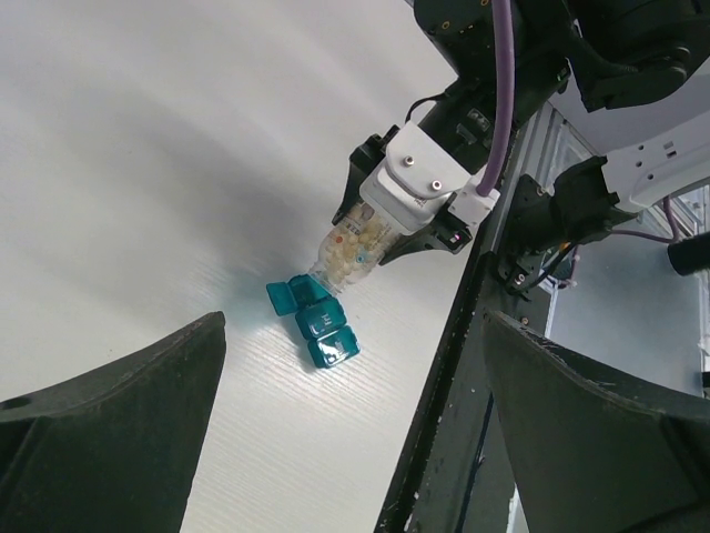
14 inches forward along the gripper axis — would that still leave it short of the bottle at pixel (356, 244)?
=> No.
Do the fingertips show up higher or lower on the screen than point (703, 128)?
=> Lower.
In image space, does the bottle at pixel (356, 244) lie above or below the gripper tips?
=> Above.
